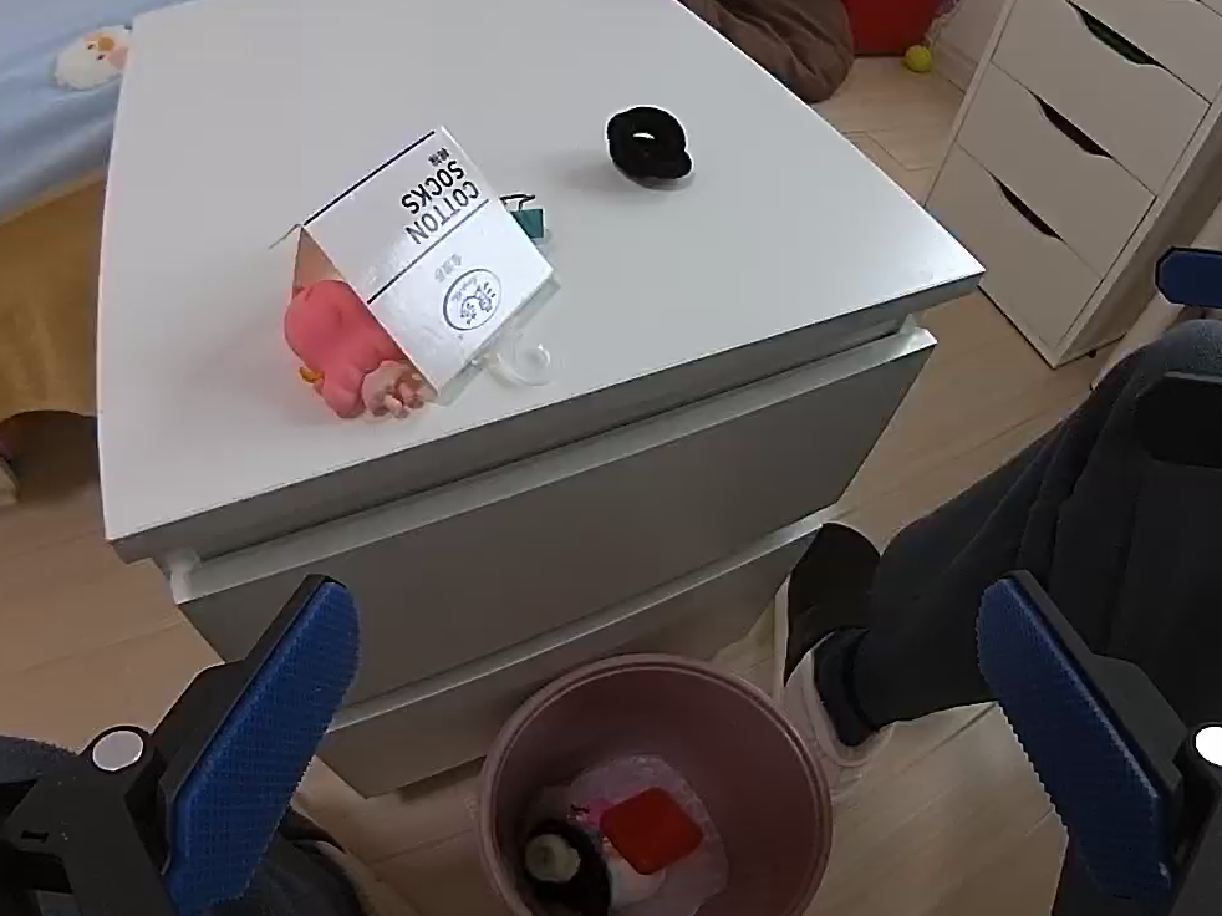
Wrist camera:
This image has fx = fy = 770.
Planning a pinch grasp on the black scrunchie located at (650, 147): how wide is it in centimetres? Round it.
3
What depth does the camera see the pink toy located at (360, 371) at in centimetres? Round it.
21
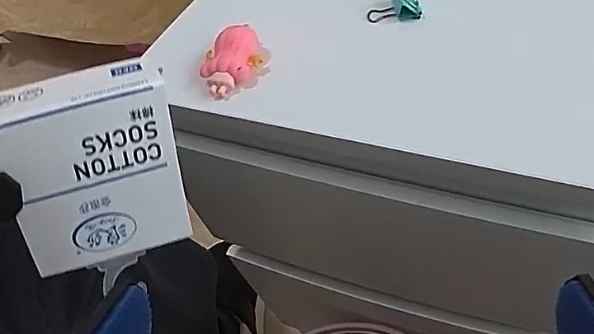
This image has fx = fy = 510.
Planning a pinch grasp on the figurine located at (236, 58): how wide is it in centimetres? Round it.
4
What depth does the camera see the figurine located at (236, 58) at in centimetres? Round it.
30
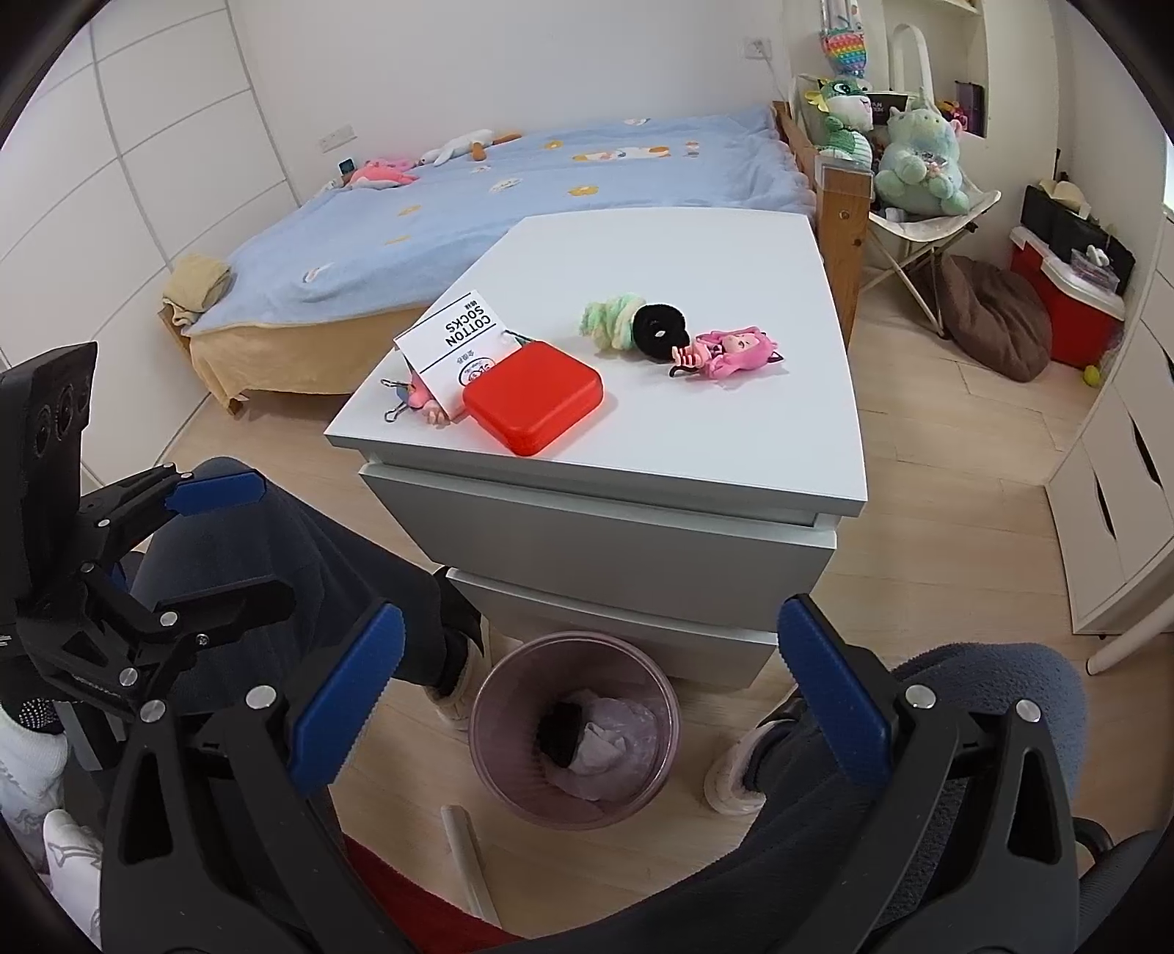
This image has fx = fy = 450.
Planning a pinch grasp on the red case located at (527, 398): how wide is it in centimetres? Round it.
6
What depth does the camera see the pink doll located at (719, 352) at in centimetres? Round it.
24
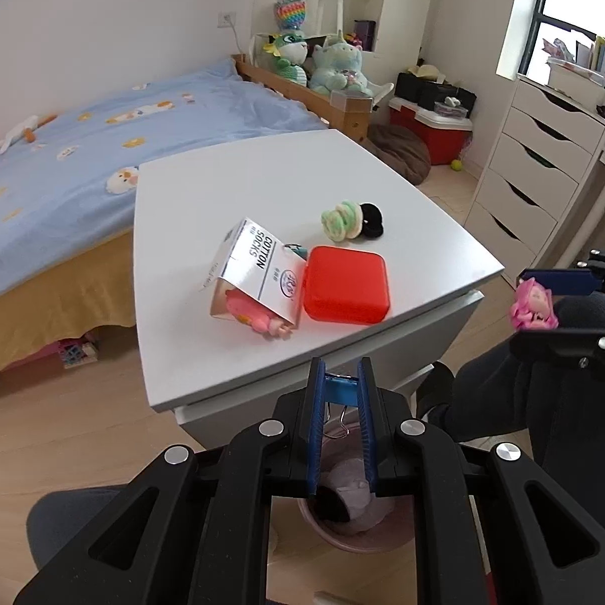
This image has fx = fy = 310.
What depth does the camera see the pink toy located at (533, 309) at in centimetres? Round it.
15
